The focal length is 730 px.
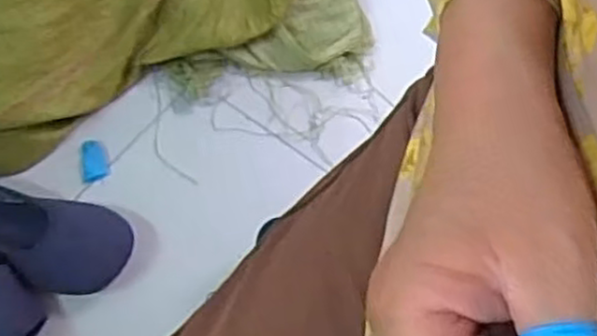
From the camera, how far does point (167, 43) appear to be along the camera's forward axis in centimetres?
92.7

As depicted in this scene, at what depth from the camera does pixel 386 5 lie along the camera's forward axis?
0.96m

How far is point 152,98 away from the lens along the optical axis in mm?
931

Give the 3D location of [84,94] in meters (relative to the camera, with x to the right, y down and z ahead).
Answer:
(-0.255, -0.091, 0.896)

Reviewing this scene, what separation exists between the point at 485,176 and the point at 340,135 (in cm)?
67.6

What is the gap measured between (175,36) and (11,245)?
1.004 feet

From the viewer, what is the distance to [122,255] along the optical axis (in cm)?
82.1

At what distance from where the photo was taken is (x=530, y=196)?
0.21 m

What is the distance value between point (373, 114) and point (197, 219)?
9.68 inches

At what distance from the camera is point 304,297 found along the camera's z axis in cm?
33.2

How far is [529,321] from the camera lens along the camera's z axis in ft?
0.65

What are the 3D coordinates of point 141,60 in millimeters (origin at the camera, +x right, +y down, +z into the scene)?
(-197, -139, 934)

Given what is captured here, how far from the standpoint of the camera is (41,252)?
80.3 cm

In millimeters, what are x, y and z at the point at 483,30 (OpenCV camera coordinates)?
(66, -49, 249)

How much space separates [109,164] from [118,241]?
11.6 cm

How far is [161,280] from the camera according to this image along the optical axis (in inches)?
33.35
